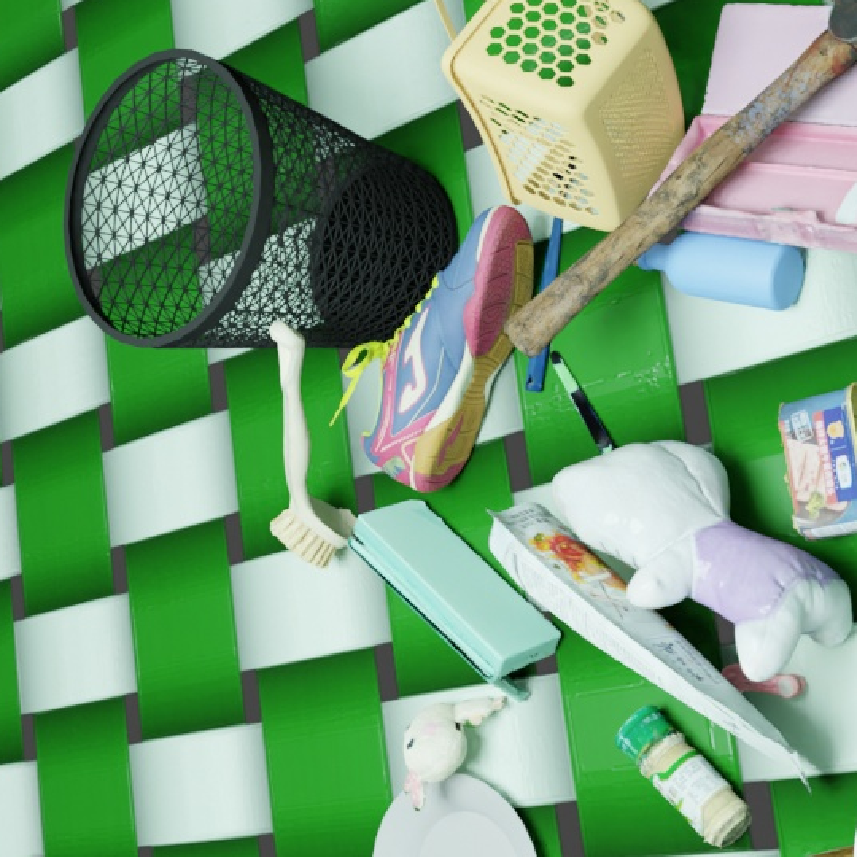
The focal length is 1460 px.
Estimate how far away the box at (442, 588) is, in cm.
115.6
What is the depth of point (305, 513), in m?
1.12
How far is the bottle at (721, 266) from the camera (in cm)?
104.5
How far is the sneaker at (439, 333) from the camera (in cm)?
114.2
